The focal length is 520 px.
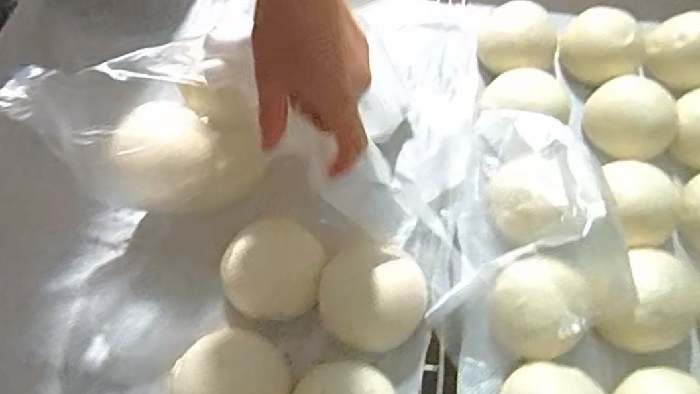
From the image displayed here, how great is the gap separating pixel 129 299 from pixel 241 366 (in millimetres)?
121

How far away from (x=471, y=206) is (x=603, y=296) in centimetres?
13.5

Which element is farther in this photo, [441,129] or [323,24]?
[441,129]

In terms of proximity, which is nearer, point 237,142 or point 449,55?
point 237,142

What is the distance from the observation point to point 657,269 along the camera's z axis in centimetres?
41.3

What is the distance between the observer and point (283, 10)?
311 mm

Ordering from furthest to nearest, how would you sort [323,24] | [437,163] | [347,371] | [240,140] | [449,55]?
[449,55] → [437,163] → [240,140] → [347,371] → [323,24]

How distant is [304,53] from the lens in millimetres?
317

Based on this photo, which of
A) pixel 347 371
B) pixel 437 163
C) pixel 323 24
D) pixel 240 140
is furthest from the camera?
pixel 437 163

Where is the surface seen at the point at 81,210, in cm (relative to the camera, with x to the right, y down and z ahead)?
(-24.5, 1.3, 49.1)

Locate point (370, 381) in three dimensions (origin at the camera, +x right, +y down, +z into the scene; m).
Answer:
(0.016, 0.139, 0.387)

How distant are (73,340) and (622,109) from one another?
550 mm

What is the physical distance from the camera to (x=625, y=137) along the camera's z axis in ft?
1.691

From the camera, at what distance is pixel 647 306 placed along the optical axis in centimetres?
39.5

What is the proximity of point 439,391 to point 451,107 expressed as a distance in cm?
27.9

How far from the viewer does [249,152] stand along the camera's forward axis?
43.7 centimetres

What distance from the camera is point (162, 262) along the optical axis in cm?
46.0

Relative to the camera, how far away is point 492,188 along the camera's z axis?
465mm

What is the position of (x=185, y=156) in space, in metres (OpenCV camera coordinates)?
(-0.131, -0.033, 0.425)

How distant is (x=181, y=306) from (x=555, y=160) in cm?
33.9

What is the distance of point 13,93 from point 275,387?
26.6cm

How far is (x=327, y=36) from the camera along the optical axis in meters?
0.314

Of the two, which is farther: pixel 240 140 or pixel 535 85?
pixel 535 85
